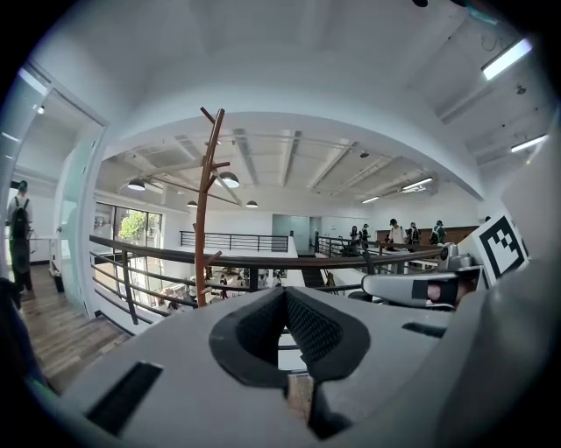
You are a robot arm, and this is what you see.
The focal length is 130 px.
For the rack at (201, 220) and the spot at pixel (399, 257), whose distance to the camera is larger?
The spot at pixel (399, 257).

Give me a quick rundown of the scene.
A fisheye view from a gripper on an upper level of a bright white indoor space, looking over a dark railing. A wooden coat stand rises by the railing, and several people are visible in the background on the right, with another person through the doorway on the left. Pendant lamps and strip lights hang from the ceiling.

Give me the direct distance from the spot at pixel (399, 257) to the rack at (201, 220).
~5.8 ft.

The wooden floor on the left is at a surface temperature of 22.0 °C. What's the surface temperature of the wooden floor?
The wooden floor's surface temperature is 22.0 °C.

Figure out whether the spot at pixel (184, 122) or the spot at pixel (187, 240) is nearer the camera.
The spot at pixel (184, 122).

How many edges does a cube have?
A cube has 12 edges.

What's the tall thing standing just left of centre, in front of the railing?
A brown wooden coat stand

closer one? the spot at pixel (274, 199) / the spot at pixel (194, 150)
The spot at pixel (194, 150).

